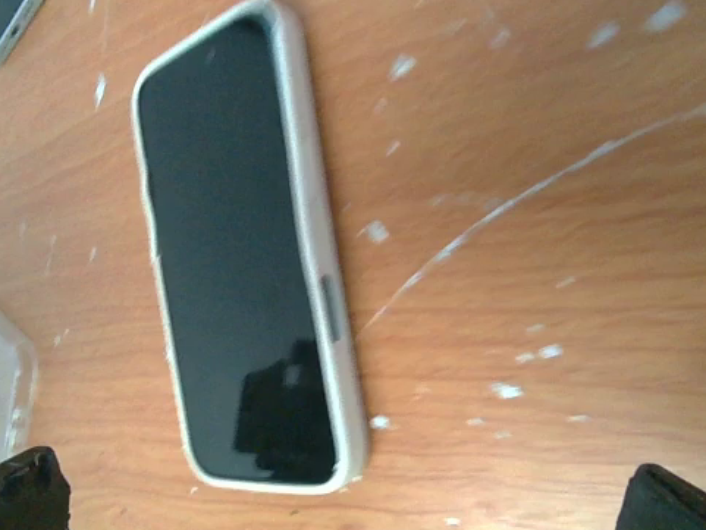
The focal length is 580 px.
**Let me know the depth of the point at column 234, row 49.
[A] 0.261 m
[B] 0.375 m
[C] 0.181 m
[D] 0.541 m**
[C] 0.181 m

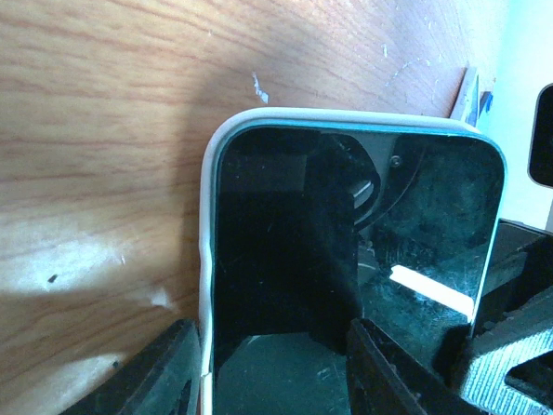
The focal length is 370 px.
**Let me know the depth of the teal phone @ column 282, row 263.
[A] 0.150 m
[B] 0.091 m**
[B] 0.091 m

